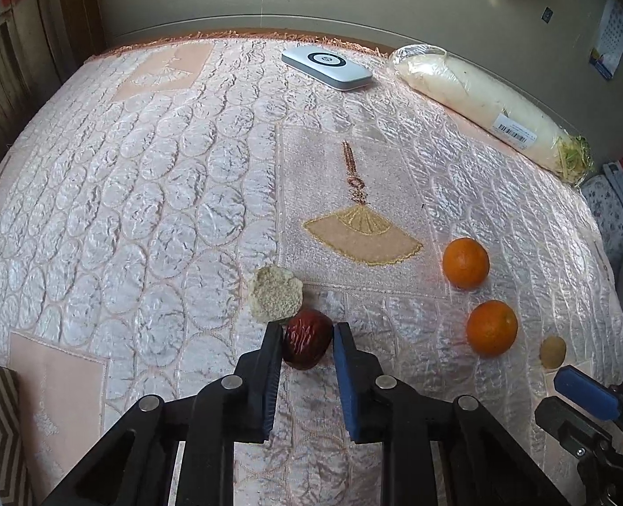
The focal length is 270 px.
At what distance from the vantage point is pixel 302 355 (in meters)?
0.113

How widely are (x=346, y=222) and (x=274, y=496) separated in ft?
0.529

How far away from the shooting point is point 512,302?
16.4 centimetres

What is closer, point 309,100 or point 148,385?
point 148,385

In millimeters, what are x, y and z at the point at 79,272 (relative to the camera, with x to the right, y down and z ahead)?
(-145, 10, 126)

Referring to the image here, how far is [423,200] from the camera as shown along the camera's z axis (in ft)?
0.630

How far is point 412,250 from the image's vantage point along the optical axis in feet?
0.552

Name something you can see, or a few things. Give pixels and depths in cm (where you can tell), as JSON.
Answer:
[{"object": "small brown fruit", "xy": [552, 352]}, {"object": "wrinkled red date", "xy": [307, 338], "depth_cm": 11.4}, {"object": "pink quilted cloth", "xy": [154, 189], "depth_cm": 16.0}, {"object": "wrapped white radish", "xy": [488, 110], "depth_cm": 23.4}]

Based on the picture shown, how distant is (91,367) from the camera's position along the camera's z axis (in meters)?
0.103

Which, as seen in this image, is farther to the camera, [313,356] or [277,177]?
[277,177]

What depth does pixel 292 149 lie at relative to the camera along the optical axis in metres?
0.193

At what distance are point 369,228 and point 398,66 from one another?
0.233 m

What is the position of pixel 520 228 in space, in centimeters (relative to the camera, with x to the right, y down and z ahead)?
(19.6, -2.6, 20.2)

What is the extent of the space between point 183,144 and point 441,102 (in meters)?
0.284

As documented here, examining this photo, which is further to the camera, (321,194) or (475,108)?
(475,108)

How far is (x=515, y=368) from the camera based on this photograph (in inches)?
5.53

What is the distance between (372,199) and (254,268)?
0.093 metres

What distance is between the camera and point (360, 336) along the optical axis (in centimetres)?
13.8
